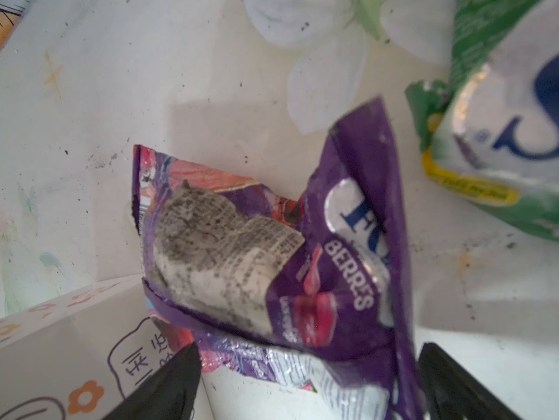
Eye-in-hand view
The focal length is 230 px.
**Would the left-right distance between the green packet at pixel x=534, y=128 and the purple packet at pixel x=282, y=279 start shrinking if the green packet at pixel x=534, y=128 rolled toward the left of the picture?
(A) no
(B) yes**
(B) yes

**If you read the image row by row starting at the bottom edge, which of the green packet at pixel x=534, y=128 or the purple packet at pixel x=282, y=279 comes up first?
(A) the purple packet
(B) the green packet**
(A) the purple packet

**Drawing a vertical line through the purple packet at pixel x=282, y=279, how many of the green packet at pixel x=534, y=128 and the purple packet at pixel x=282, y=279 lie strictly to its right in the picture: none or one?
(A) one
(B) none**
(A) one

